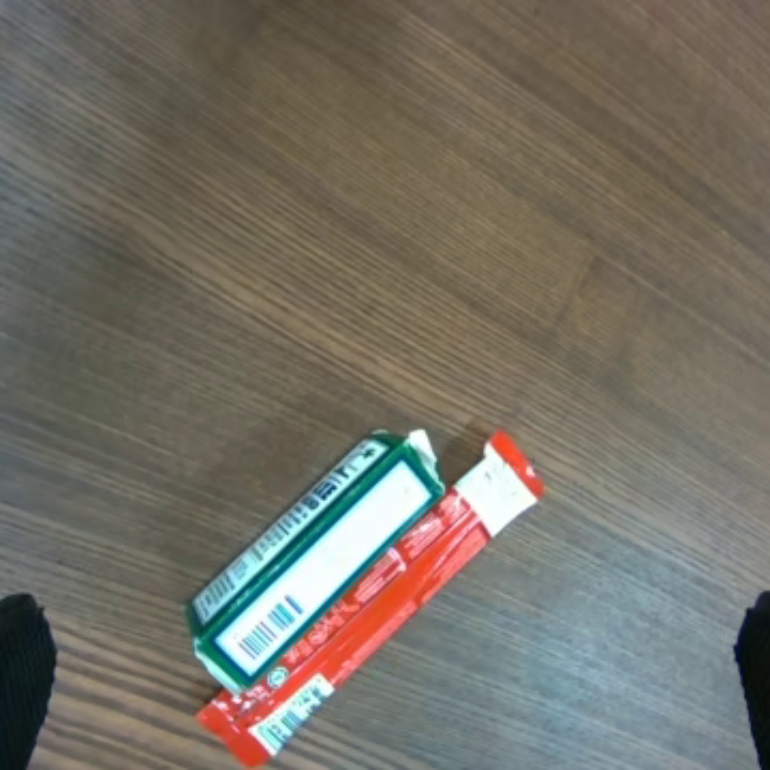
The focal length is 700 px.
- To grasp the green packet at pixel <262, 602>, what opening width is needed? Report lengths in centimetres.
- 3.4 cm wide.
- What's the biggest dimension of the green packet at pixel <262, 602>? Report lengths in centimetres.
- It comes to about 10.1 cm.
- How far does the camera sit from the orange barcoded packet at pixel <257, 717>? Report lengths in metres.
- The orange barcoded packet at pixel <257, 717> sits about 0.247 m away.
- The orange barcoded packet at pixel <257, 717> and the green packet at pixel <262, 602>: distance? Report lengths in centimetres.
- Best guess: 5.7 cm.
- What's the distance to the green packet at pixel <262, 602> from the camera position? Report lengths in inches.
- Estimated at 8.6 in.
